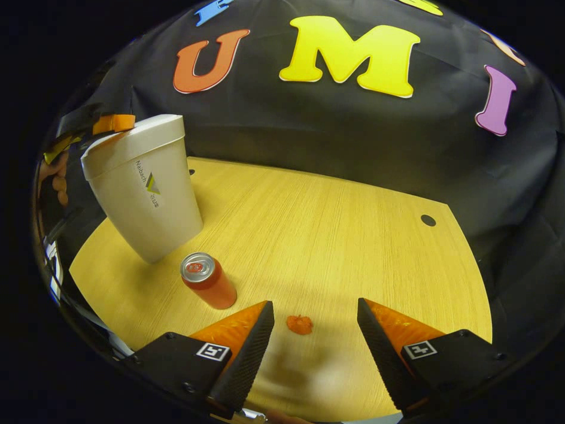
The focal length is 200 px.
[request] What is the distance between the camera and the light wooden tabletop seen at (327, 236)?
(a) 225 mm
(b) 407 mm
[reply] b
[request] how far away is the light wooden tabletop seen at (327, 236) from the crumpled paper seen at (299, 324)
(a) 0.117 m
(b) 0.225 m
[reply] b
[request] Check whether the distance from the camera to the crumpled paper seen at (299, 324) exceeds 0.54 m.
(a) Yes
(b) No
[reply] b
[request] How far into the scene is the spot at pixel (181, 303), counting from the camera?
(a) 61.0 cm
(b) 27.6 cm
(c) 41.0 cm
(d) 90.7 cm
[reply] b
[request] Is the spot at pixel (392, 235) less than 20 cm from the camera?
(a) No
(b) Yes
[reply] a
